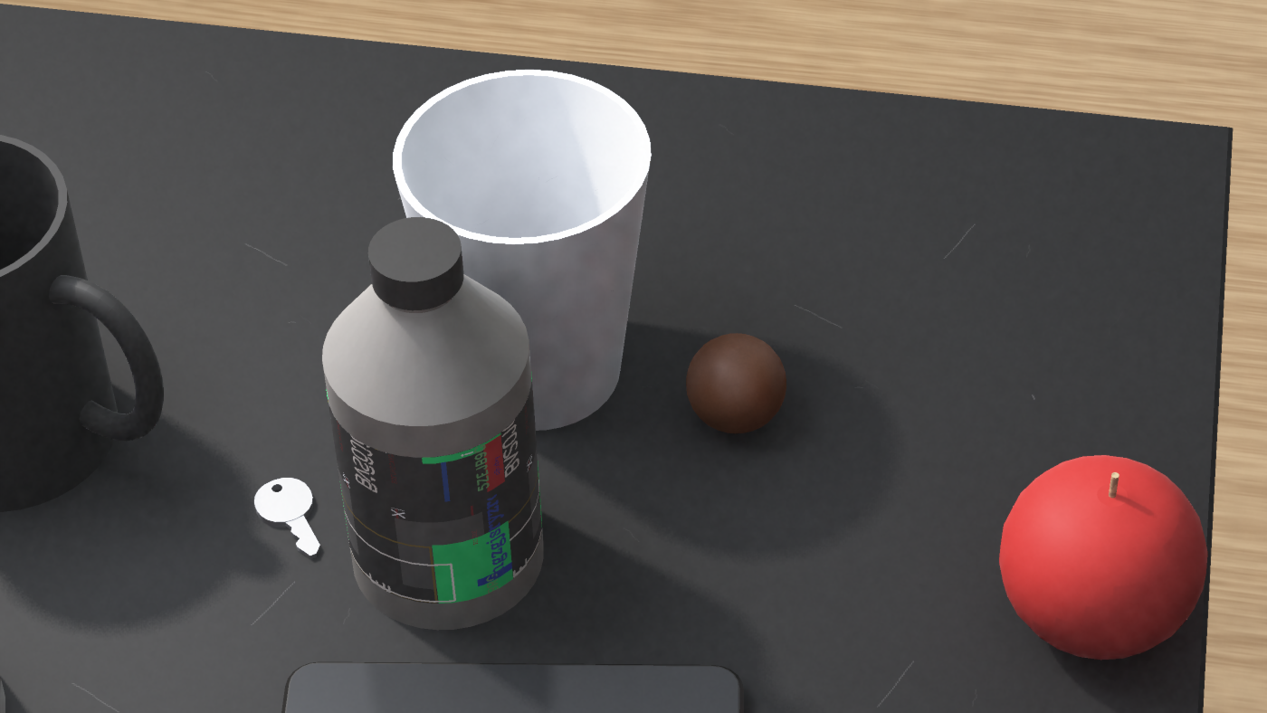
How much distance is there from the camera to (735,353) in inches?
40.66

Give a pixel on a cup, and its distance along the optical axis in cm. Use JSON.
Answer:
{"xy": [536, 185], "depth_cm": 106.1}

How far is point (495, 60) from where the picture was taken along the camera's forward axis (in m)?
1.207

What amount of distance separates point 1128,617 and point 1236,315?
3.436 ft

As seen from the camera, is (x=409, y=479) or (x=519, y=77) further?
(x=519, y=77)

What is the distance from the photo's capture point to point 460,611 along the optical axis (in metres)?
0.988

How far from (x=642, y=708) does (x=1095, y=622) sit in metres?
0.155

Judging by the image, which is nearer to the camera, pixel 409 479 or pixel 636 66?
pixel 409 479

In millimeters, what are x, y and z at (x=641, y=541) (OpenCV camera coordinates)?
(3, 67, 1020)

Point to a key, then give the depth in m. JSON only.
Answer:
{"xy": [289, 511], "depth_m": 1.030}

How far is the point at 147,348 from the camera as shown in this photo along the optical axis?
0.985m

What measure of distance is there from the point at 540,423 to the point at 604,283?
76 millimetres

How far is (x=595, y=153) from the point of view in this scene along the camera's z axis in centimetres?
104.1

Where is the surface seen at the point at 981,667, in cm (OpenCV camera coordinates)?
(12.1, 10.8, 97.8)

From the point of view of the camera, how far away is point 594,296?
100.6 centimetres

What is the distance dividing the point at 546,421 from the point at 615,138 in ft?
0.361

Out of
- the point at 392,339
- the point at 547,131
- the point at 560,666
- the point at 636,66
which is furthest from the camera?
the point at 636,66

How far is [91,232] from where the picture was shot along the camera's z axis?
44.83 inches

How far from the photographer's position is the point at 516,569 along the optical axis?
989 mm
